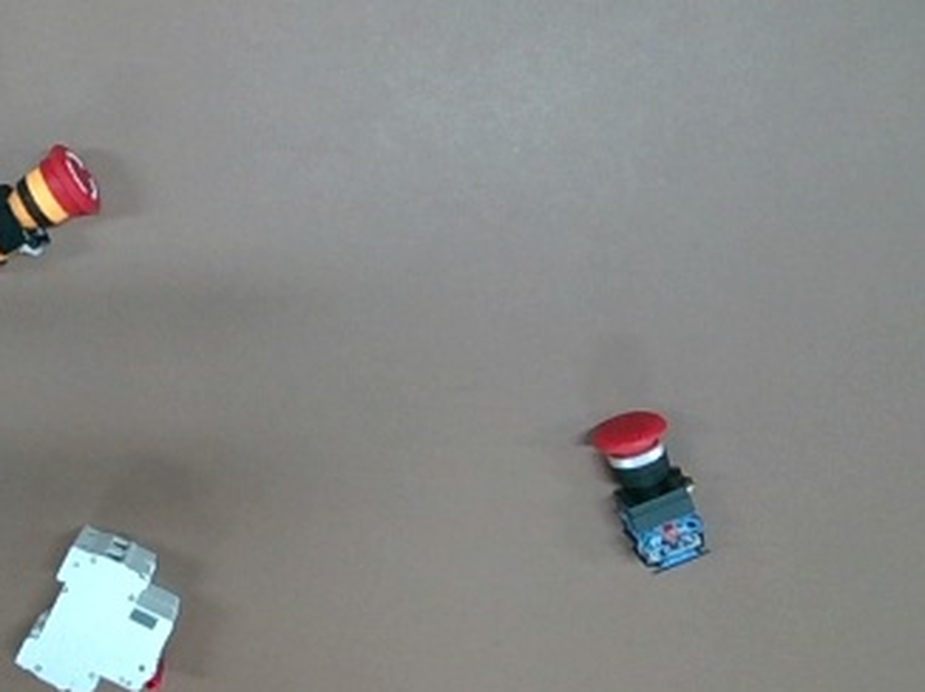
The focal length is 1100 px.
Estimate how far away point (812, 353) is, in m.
0.57
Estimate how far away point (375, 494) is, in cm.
59.0
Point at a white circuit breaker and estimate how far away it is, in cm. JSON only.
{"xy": [109, 625], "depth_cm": 56.7}
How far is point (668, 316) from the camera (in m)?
0.57
